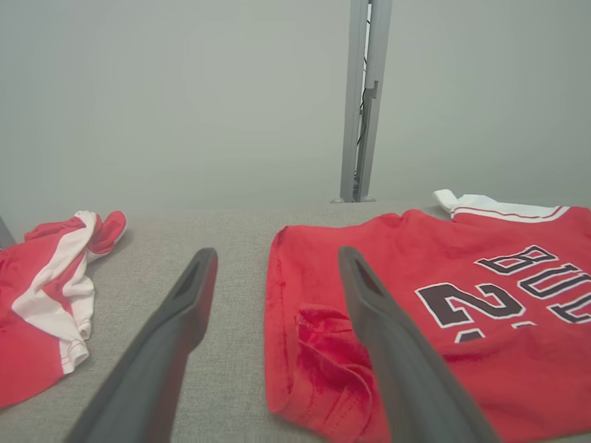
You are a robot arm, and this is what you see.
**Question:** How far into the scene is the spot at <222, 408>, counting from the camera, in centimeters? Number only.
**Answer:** 18.9

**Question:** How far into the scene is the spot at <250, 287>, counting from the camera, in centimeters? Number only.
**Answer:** 28.8

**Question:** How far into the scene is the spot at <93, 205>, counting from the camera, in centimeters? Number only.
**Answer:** 77.6

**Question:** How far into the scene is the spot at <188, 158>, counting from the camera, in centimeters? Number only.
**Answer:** 71.5

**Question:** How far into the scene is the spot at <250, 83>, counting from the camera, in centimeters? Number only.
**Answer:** 63.5

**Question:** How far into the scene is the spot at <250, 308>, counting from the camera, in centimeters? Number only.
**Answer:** 26.2

